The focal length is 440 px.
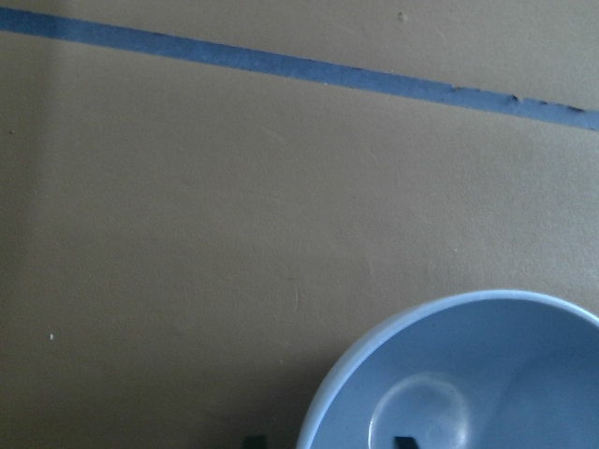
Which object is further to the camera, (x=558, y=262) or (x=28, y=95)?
(x=558, y=262)

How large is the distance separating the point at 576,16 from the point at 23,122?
0.254 meters

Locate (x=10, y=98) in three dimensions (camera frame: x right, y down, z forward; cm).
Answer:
(-11.7, -5.2, 17.6)

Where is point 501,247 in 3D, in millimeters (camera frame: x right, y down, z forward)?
(90, 9, 196)

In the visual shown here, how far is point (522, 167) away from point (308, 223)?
103 mm

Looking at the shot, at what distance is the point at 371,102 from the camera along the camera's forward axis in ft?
0.633

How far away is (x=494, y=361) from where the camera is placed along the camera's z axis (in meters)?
0.185

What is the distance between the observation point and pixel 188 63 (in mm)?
186

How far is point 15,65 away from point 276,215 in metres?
0.123

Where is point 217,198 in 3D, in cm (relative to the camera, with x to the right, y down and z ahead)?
(-3.5, -1.2, 18.3)

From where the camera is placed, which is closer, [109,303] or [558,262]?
[109,303]

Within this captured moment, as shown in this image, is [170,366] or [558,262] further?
[558,262]

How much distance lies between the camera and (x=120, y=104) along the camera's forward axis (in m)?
0.181

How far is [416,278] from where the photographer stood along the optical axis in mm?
190

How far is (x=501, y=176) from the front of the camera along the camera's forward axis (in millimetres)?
198

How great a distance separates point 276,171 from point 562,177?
133 mm

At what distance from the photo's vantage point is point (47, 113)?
17.7 cm

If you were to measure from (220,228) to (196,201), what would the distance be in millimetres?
15

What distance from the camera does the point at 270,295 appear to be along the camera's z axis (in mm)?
183

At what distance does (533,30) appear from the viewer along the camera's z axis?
205 mm

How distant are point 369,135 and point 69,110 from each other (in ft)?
0.413
